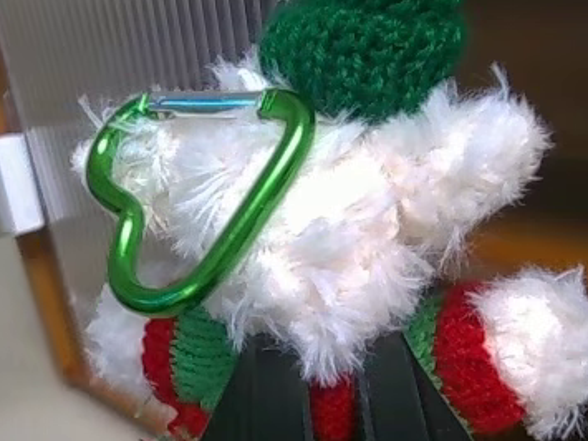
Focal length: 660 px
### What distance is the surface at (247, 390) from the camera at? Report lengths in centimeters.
8 centimeters

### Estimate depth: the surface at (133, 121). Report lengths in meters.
0.10 meters

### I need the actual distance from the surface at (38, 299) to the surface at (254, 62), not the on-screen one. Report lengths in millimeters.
342 millimeters

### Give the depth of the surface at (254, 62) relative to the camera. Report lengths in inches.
4 inches

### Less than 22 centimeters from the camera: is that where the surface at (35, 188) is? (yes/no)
No

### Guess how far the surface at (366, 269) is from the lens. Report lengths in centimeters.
9 centimeters

